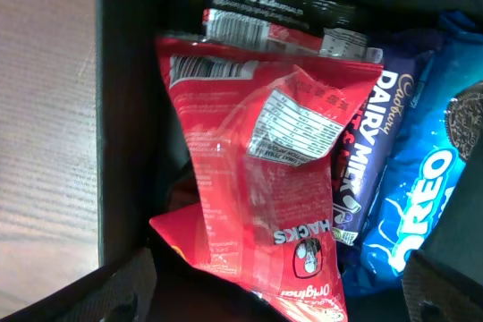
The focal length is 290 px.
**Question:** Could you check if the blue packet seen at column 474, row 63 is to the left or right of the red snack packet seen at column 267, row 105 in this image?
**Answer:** right

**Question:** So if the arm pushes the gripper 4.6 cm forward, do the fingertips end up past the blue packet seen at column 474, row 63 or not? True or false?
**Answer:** false

